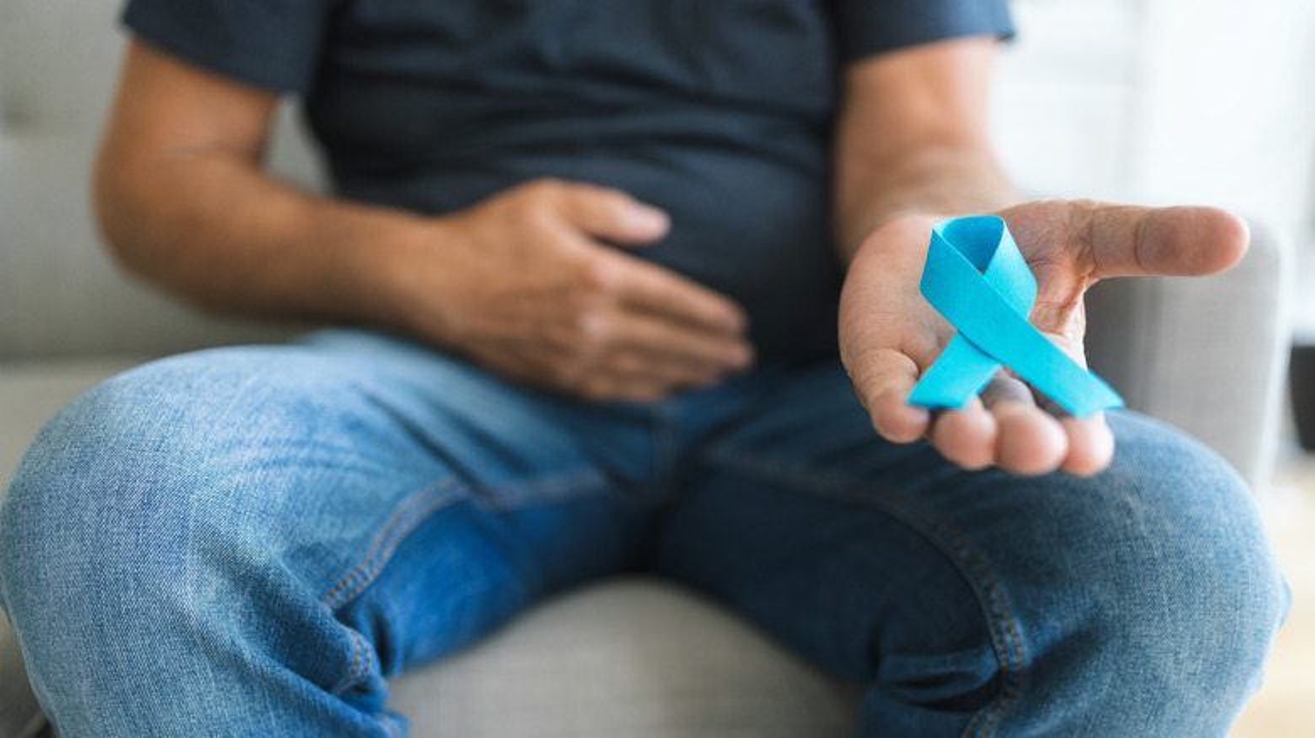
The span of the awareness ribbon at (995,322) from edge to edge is 5.8 centimeters.
